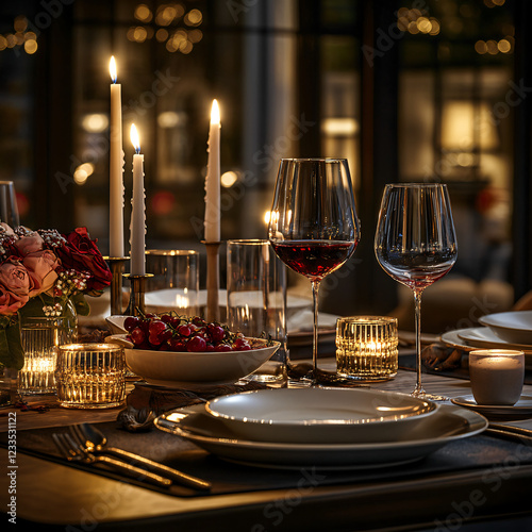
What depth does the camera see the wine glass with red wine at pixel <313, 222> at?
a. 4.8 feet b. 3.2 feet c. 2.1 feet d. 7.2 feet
a

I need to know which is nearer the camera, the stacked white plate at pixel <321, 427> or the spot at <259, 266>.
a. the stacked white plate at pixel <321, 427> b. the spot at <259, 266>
a

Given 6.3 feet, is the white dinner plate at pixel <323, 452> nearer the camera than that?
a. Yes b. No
a

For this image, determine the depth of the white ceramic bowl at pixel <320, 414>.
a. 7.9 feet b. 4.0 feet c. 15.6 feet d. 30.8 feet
b

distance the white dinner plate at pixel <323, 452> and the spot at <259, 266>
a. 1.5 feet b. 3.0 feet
a

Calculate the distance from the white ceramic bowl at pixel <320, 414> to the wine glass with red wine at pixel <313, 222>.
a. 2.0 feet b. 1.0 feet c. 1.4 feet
b

